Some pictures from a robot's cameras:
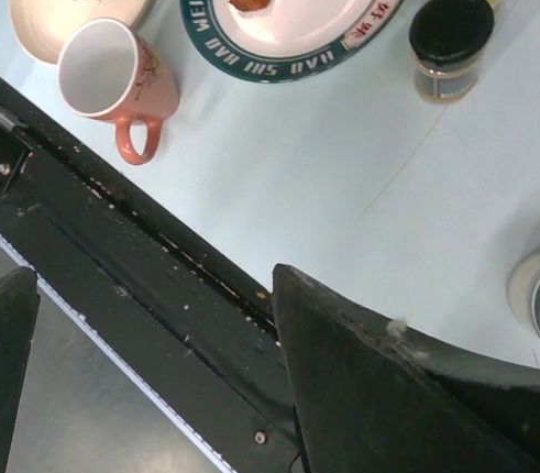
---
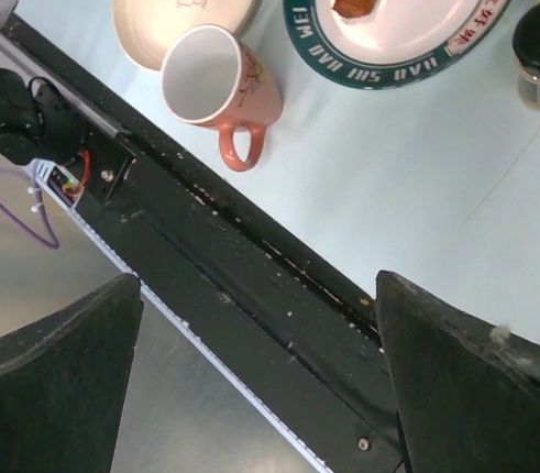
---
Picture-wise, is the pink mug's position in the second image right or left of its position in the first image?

right

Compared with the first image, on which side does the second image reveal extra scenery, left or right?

left

